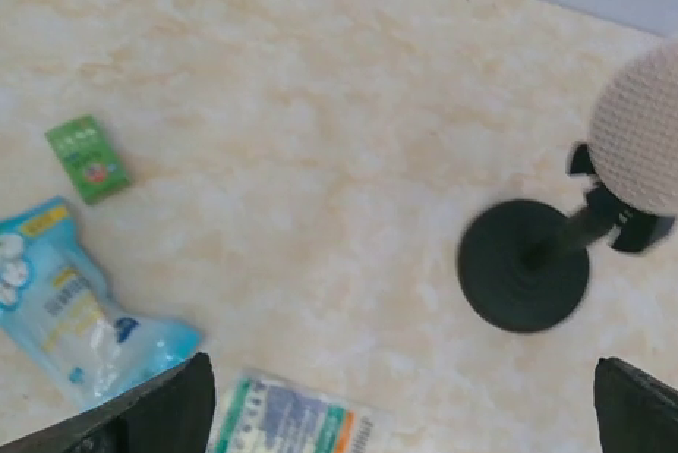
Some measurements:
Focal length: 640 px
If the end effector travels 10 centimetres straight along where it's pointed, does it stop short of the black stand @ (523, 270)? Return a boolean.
true

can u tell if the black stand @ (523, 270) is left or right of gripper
right

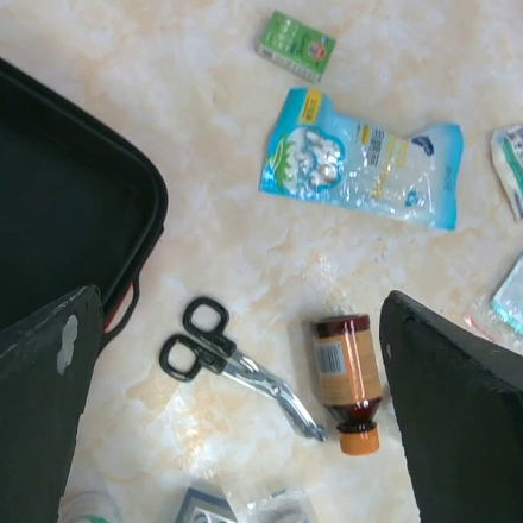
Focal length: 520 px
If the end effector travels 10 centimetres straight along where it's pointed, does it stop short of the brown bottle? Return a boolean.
false

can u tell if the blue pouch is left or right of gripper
right

